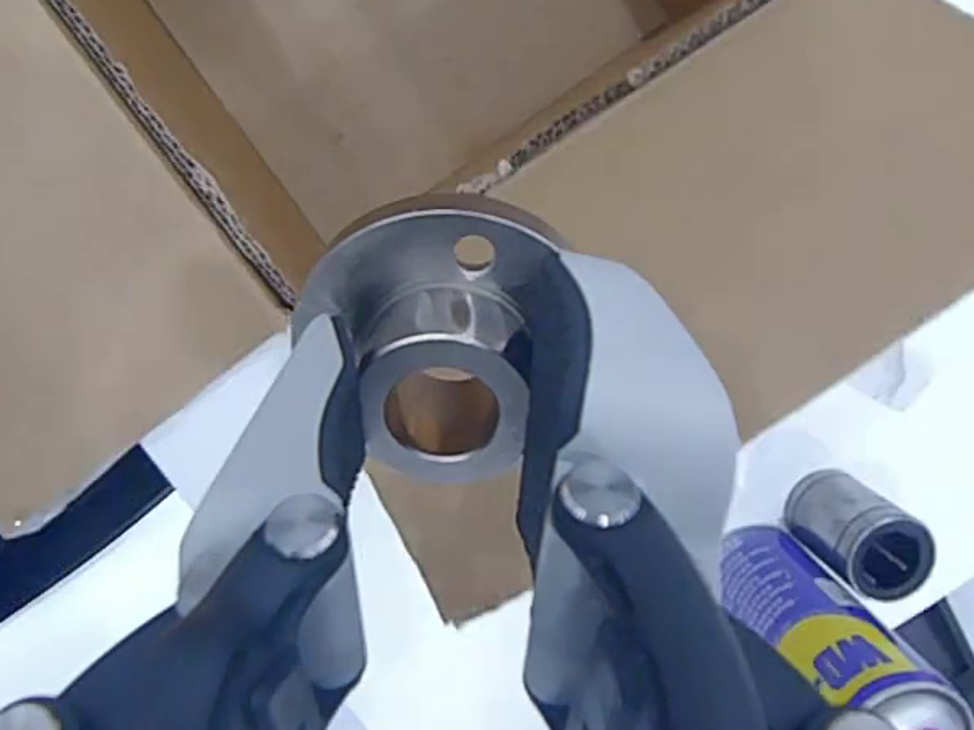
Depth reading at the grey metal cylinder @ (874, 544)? about 42.4 cm
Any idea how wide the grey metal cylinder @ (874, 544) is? about 4.8 cm
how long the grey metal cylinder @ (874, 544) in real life about 8.6 cm
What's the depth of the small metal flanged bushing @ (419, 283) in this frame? about 12.6 cm
